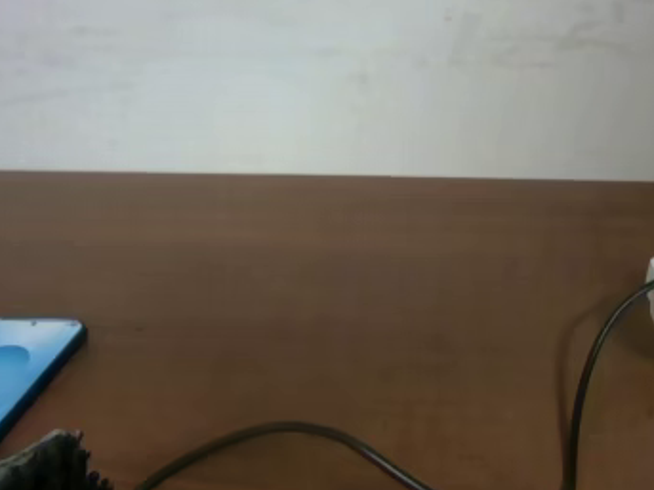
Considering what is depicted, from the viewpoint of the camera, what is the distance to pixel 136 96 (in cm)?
64.3

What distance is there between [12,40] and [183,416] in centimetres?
47.3

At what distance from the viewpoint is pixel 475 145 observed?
1.962ft

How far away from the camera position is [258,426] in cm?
33.8

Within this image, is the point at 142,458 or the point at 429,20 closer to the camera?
the point at 142,458

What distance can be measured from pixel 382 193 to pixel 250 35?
0.19m

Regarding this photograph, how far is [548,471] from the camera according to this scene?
0.29 m

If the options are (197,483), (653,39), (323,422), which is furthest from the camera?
(653,39)

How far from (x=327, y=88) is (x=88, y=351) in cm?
32.6

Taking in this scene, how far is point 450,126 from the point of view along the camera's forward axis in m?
0.59

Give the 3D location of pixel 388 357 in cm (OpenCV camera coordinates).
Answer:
(3.8, 6.9, 38.2)

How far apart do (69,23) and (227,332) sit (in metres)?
0.38

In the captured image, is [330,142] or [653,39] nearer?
[653,39]

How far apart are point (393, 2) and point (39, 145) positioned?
409 mm

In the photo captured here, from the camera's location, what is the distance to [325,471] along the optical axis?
0.31 metres

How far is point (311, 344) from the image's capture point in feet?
1.31

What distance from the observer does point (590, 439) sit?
31.0 cm

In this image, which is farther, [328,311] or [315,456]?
[328,311]

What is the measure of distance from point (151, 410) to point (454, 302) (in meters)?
0.21

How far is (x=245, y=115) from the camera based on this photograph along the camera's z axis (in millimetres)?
629

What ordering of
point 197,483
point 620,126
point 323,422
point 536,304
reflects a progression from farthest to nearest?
point 620,126
point 536,304
point 323,422
point 197,483

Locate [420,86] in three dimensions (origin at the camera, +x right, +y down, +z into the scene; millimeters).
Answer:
(90, -150, 581)

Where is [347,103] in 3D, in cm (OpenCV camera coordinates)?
(2.2, -13.7, 60.2)
